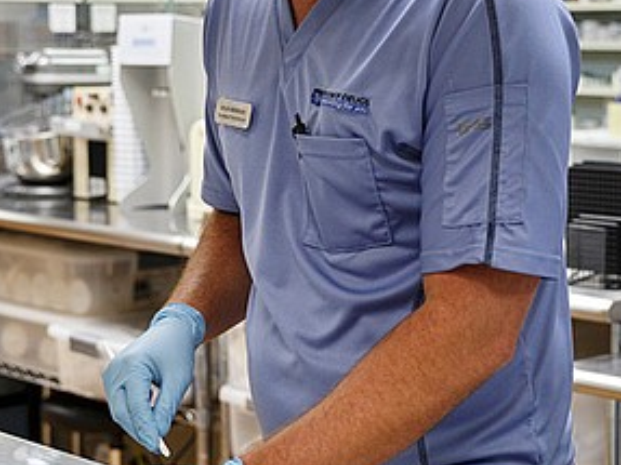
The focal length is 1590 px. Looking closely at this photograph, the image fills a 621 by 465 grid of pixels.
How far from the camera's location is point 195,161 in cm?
441

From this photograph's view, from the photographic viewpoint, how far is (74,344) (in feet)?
14.3

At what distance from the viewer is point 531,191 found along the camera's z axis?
65.0 inches

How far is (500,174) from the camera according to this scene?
165 centimetres

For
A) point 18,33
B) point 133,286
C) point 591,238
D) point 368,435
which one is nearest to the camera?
point 368,435

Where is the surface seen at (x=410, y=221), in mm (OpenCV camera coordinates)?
(110, -12, 1756)

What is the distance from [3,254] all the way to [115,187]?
383 millimetres

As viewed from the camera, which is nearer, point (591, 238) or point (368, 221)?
point (368, 221)

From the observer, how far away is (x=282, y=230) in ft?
6.06

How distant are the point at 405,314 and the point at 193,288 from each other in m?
0.44

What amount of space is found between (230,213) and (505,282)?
22.6 inches

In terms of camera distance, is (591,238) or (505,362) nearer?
(505,362)

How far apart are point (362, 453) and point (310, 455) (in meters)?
0.05

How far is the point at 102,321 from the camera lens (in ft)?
14.6

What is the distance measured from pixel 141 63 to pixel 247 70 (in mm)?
2777

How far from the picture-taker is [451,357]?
1637 mm

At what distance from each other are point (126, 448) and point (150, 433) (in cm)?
269

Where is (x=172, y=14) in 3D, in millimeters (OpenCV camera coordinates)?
(-422, -671, 4922)

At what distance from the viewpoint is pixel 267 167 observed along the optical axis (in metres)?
1.87

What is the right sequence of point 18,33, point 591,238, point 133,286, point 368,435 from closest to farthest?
1. point 368,435
2. point 591,238
3. point 133,286
4. point 18,33

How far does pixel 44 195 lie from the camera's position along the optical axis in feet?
16.5

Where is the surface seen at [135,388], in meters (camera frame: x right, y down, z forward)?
(-0.21, 0.18, 1.91)
